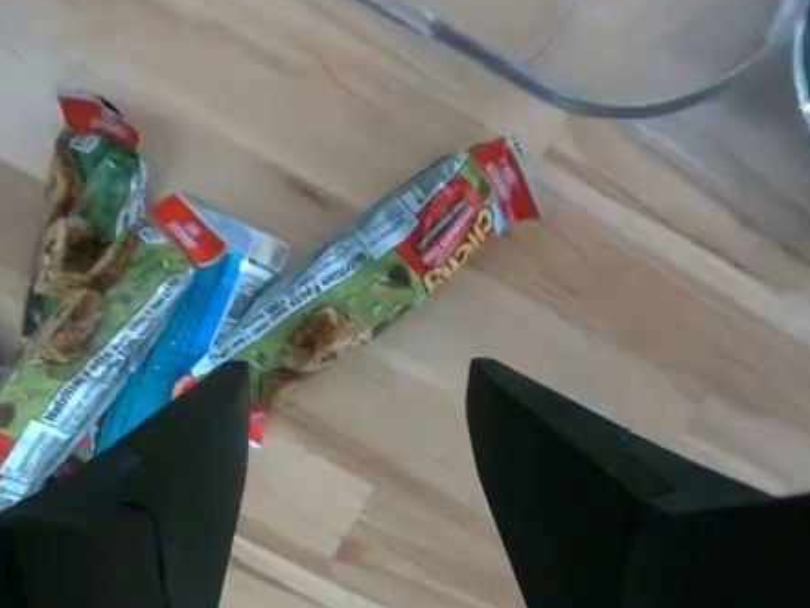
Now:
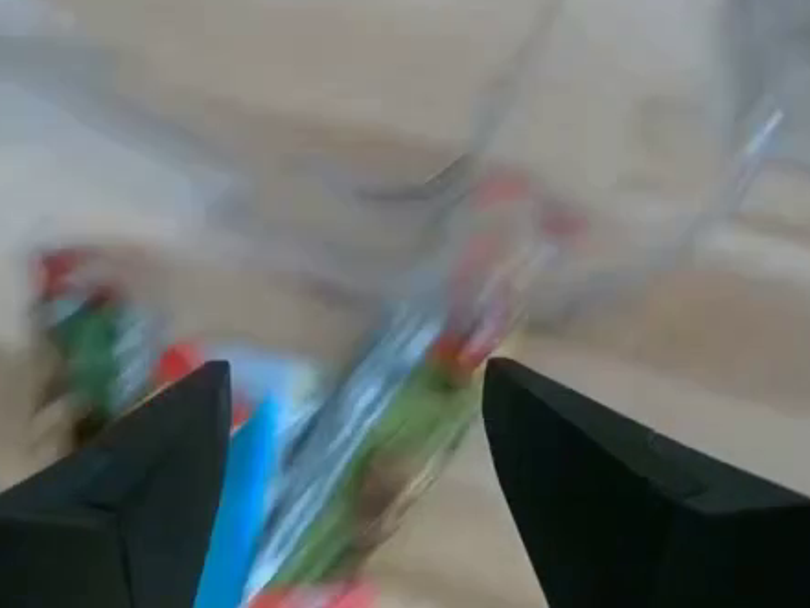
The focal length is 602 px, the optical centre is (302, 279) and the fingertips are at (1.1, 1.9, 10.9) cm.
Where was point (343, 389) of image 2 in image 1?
[311, 261]
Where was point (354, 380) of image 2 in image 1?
[323, 256]
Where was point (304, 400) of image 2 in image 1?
[275, 263]
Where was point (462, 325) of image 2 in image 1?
[422, 241]
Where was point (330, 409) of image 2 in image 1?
[291, 275]
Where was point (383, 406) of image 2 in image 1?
[343, 278]
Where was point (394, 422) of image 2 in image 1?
[346, 293]
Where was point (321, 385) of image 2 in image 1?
[284, 255]
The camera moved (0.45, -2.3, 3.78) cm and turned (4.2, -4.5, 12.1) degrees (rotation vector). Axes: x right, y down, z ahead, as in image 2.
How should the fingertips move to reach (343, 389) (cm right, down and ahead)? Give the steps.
In image 1: (311, 261)
Lens distortion: small
Without the rotation = (311, 261) rotated by (-4.2, 4.5, -12.1) degrees = (359, 298)
Parallax in y = 298 - 389 = -91 px
Pixels from centre = 298 - 279 = 19 px
Depth = (focal length · move down - pixels from centre · move ahead) / parallax = (602 · (-2.3) - 19 · 3.78) / (-91) = (-1384.6 - 71.82) / (-91) = -1456.42 / (-91) = 16.0 cm
Right of the camera = (x - centre x) · depth / focal length = (343 - 302) · 16.0 / 602 = 1.1 cm
Down from the camera = (y - centre y) · depth / focal length = (389 - 279) · 16.0 / 602 = 2.9 cm
Offset = (right, down, depth) - fingertips = (1.1, 2.9, 16.0) - (1.1, 1.9, 10.9) = (0.0, 1.0, 5.1) cm
Between the fingers? no
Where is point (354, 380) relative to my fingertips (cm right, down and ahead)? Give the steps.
In image 1: (323, 256)
Lens distortion: small
Without the rotation = (323, 256) rotated by (-4.2, 4.5, -12.1) degrees = (370, 291)
Parallax in y = 291 - 380 = -89 px
Pixels from centre = 291 - 279 = 12 px
Depth = (focal length · move down - pixels from centre · move ahead) / parallax = (602 · (-2.3) - 12 · 3.78) / (-89) = (-1384.6 - 45.36) / (-89) = -1429.96 / (-89) = 16.1 cm
Right of the camera = (x - centre x) · depth / focal length = (354 - 302) · 16.1 / 602 = 1.4 cm
Down from the camera = (y - centre y) · depth / focal length = (380 - 279) · 16.1 / 602 = 2.7 cm
Offset = (right, down, depth) - fingertips = (1.4, 2.7, 16.1) - (1.1, 1.9, 10.9) = (0.3, 0.8, 5.2) cm
Between the fingers? no
